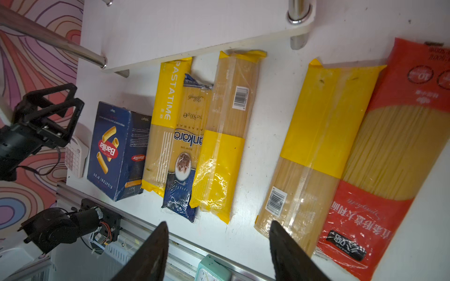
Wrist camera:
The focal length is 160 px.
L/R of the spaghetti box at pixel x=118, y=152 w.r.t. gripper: Left.
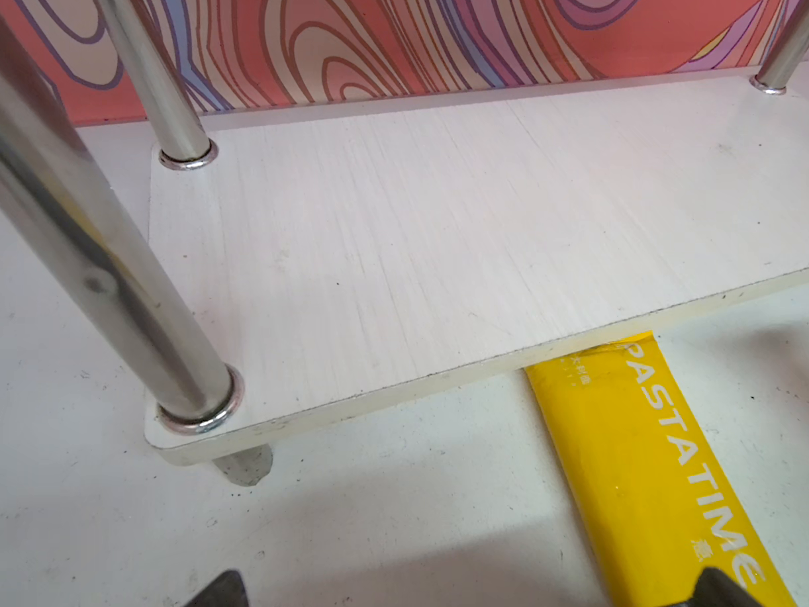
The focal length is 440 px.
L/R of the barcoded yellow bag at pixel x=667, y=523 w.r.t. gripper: Right.
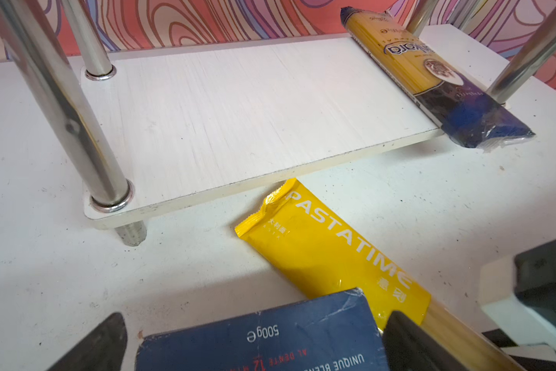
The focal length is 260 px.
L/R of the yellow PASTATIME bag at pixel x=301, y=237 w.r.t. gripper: Right.
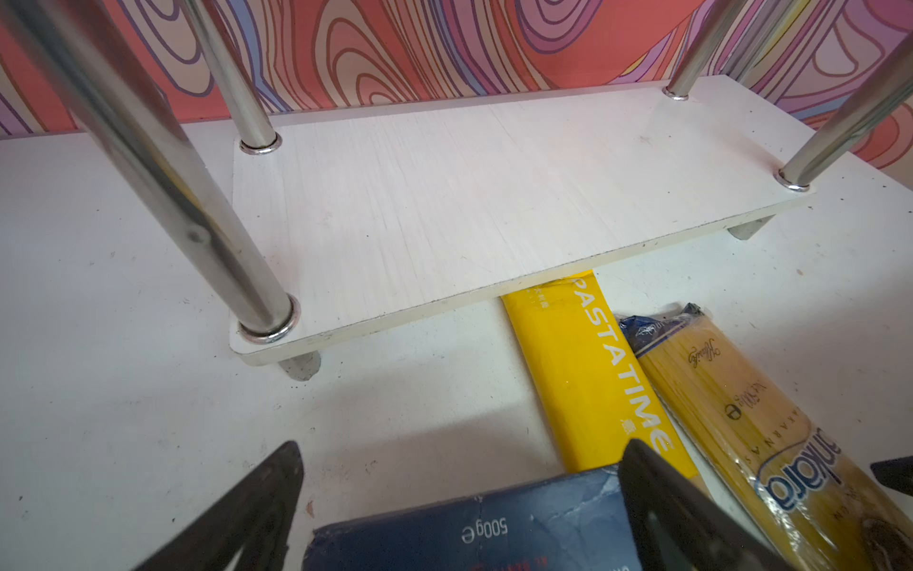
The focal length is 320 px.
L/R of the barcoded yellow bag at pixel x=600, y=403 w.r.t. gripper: Right.
